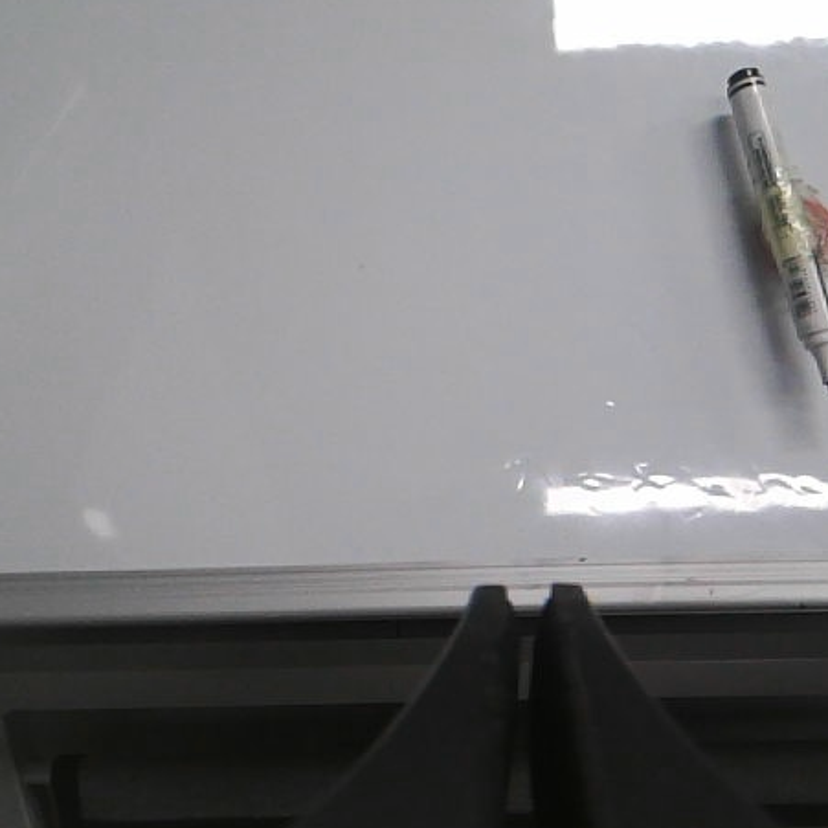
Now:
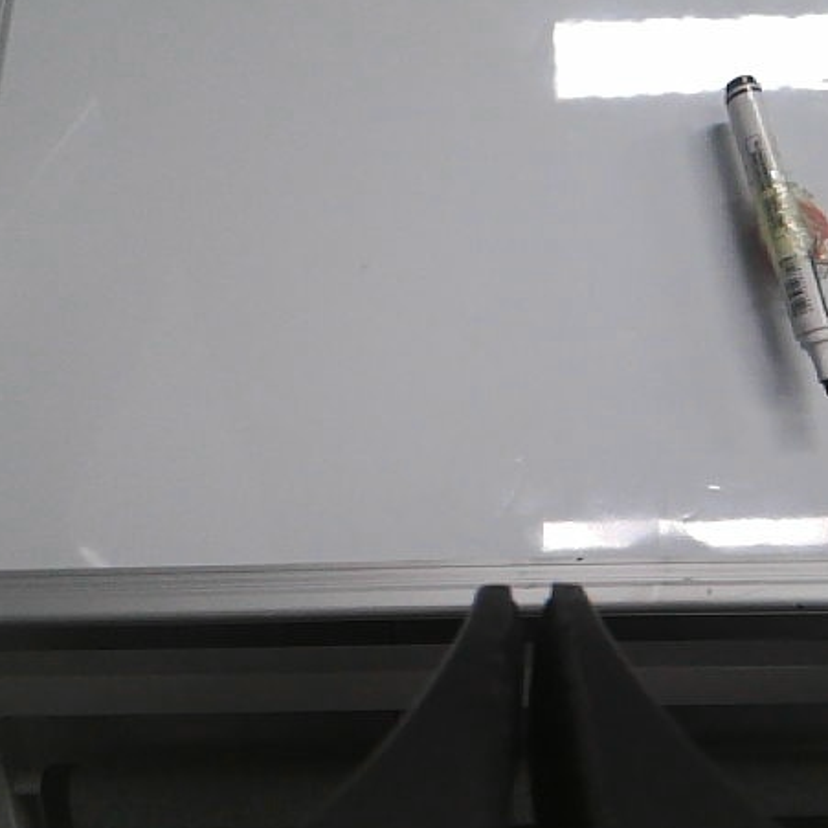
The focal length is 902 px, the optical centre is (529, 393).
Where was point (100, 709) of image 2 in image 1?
[106, 704]
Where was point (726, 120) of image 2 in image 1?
[729, 112]
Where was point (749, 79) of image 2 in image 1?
[753, 72]
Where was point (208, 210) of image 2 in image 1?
[204, 205]
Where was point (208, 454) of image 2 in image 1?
[208, 455]
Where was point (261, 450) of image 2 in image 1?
[262, 451]
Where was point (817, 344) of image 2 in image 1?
[822, 345]
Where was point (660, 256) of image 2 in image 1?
[663, 250]
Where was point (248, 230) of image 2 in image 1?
[245, 225]
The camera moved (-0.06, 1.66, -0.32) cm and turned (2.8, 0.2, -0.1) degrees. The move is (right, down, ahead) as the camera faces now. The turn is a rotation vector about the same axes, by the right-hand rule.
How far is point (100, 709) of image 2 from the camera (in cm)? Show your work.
Match in image 1: (106, 704)
Lens distortion: small
Corrected for the turn = (106, 704) rotated by (-2.8, -0.2, 0.1) degrees = (94, 754)
Parallax in y = 754 − 709 = 45 px
Pixels from centre = 754 − 393 = 361 px
Depth = (focal length × move down − pixels from centre × move ahead) ÷ parallax = (902 × 1.66 − 361 × (-0.32)) ÷ 45 = (1497.32 − (-115.52)) ÷ 45 = 1612.84 ÷ 45 = 35.8 cm
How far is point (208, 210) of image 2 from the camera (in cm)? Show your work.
Match in image 1: (204, 205)
Lens distortion: small
Corrected for the turn = (204, 205) rotated by (-2.8, -0.2, 0.1) degrees = (204, 250)
Parallax in y = 250 − 210 = 40 px
Pixels from centre = 250 − 393 = -143 px
Depth = (focal length × move down − pixels from centre × move ahead) ÷ parallax = (902 × 1.66 − (-143) × (-0.32)) ÷ 40 = (1497.32 − 45.76) ÷ 40 = 1451.56 ÷ 40 = 36.3 cm
